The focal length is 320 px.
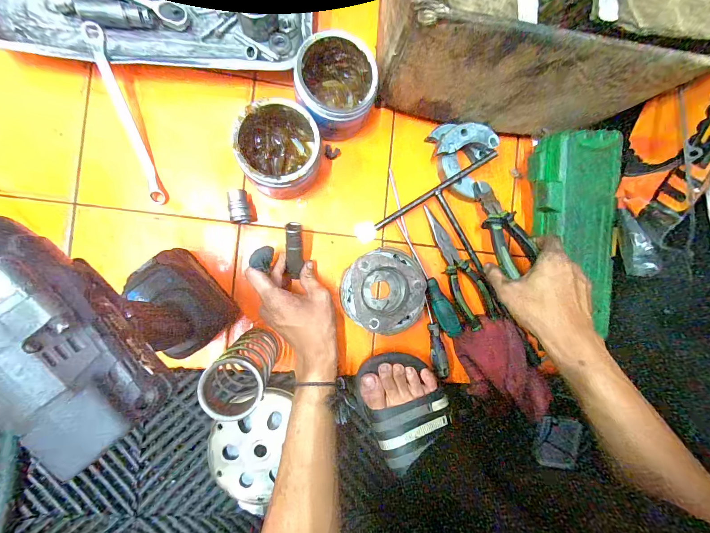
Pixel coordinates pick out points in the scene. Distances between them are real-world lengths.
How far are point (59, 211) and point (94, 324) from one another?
34.3cm

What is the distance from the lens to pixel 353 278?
42.5 cm

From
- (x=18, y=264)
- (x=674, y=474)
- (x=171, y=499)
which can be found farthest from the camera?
(x=171, y=499)

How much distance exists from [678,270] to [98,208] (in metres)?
0.707

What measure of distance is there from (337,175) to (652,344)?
478 mm

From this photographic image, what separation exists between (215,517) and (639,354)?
23.61 inches

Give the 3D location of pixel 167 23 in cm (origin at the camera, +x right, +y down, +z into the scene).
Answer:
(-24.2, -31.3, 41.1)

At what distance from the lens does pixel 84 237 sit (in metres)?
0.407

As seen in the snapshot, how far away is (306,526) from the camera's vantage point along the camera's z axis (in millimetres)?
280

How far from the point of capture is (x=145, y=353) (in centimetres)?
19.1

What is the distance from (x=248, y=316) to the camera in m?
0.437

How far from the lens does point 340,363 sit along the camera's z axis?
1.479 ft

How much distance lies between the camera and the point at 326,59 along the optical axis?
422 millimetres

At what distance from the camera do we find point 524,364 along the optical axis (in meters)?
0.425

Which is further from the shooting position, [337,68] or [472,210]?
[472,210]

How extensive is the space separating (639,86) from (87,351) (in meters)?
0.557

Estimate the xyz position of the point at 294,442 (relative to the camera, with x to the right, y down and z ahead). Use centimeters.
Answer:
(-6.1, 17.8, 32.2)

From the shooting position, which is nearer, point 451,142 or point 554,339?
point 554,339

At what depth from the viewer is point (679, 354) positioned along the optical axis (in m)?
0.374

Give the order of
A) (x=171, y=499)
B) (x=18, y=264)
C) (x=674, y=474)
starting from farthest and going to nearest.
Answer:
(x=171, y=499) → (x=674, y=474) → (x=18, y=264)

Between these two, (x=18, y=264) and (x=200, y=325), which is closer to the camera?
(x=18, y=264)

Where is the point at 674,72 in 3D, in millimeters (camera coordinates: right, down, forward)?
(342, -207, 340)

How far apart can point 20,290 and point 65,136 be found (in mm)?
376
